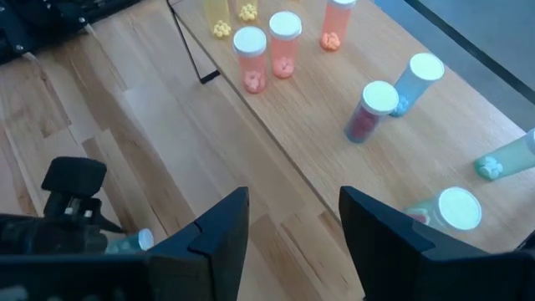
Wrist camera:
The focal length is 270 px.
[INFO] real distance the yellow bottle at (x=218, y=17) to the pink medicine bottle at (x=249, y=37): 0.082 meters
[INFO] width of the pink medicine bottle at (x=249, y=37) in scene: 0.023 meters
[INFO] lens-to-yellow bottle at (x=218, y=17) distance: 0.276 meters
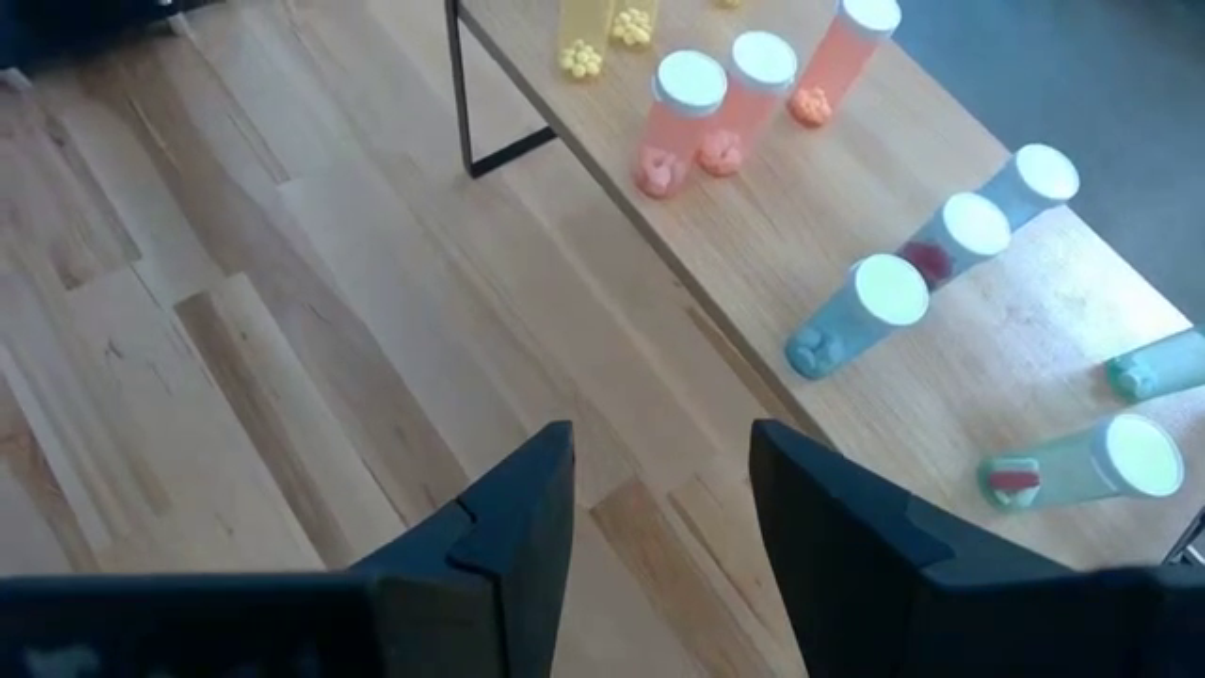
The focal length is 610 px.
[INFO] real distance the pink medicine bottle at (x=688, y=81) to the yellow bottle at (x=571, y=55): 0.093 meters
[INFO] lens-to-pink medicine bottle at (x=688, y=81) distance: 0.222 meters
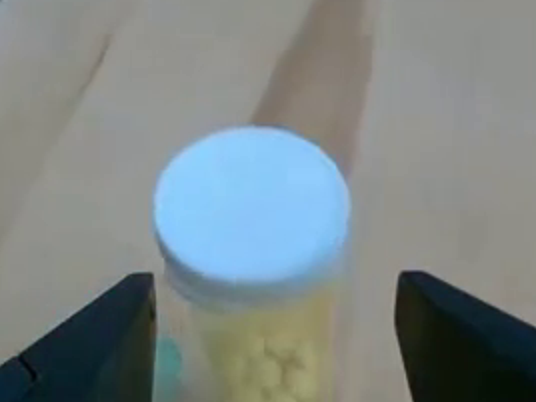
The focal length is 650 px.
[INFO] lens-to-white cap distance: 0.089 meters
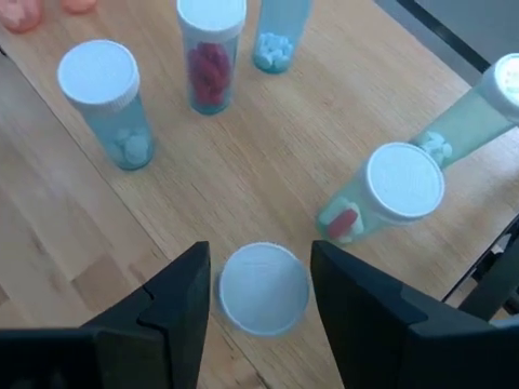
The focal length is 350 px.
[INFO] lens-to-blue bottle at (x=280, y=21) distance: 0.167 meters
